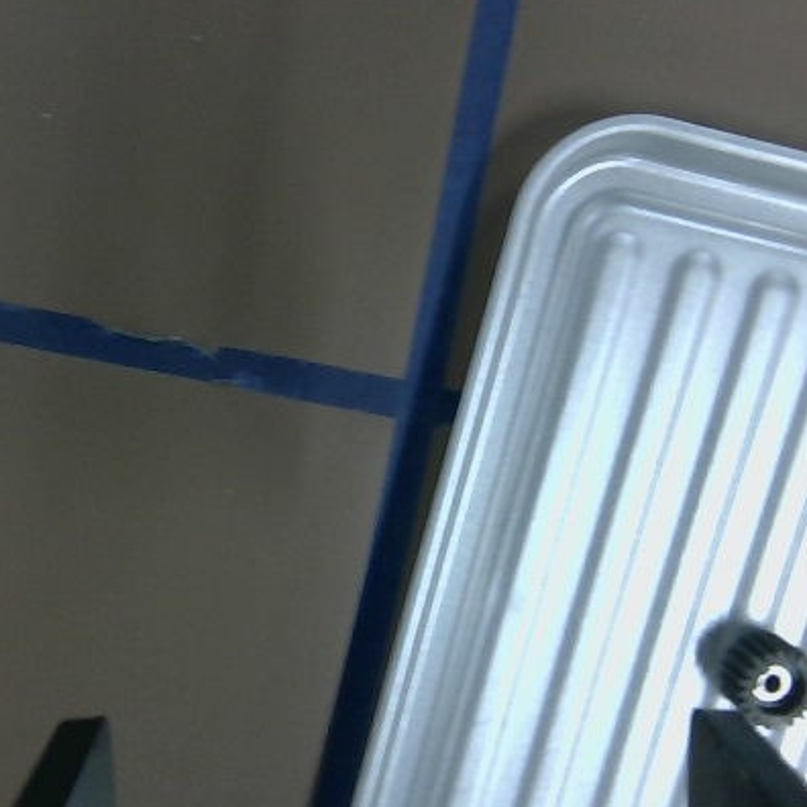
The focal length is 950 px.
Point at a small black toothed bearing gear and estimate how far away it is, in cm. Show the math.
Position in the image: (761, 671)
Edge pixels: (728, 700), (786, 642)
Size in pixels = √((786 − 728)² + (700 − 642)²) = 82 px
Actual size ≈ 2.0 cm
Distance from the camera = focal length × actual size / size in pixels = 950 × 2.0 / 82 = 23.2 cm
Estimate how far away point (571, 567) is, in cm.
24.0
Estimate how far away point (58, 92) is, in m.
0.23
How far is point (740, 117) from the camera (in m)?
0.23
